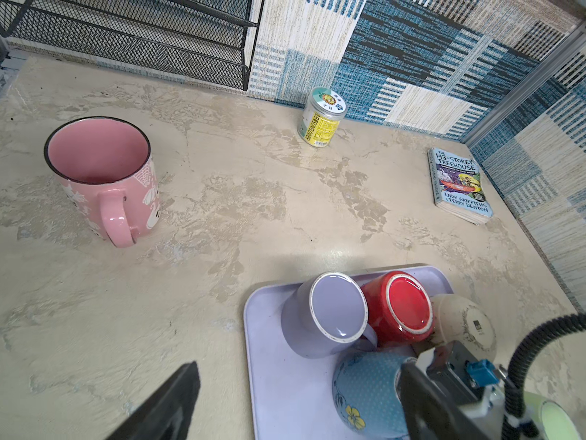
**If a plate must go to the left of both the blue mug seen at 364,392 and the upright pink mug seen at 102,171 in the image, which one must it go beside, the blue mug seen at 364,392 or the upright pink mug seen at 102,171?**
the upright pink mug

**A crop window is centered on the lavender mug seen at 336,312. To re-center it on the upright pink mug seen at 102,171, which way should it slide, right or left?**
left

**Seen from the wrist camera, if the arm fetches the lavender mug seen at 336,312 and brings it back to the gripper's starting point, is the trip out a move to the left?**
no

